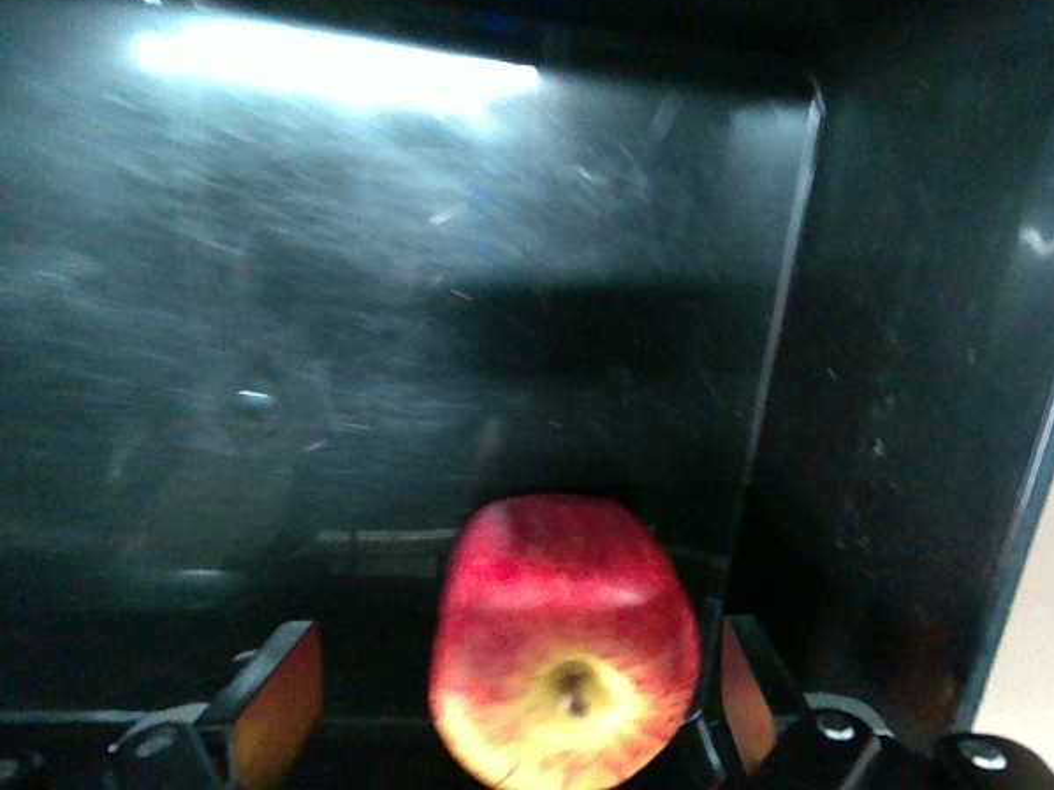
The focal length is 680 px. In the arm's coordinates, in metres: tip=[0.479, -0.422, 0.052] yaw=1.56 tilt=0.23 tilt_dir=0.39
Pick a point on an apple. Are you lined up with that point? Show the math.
Apple: pixel (563, 641)
Going straight down, the gripper lands at: (525, 633)
Gap right in the image ≈ 0.009 m
Gap up in the image ≈ 0.004 m
Image right, in the arm's axes = (cos(yaw), sin(yaw)) = (cos(1.56), sin(1.56)) = (0.011, 1.000)
Image up, in the arm's axes = (-sin(yaw), cos(yaw)) = (-1.000, 0.011)
Move = gap right * image right + gap up * image up = 0.009 * (0.011, 1.000) + 0.004 * (-1.000, 0.011) = (-0.004, 0.009) m
Goal = tip + move = (0.479, -0.422) + (-0.004, 0.009) = (0.475, -0.413) m
Distance to move = sqrt((-0.004)^2 + 0.009^2) = 0.010 m
Lined up (within 0.02 m)? 0.010 < 0.02, so yes
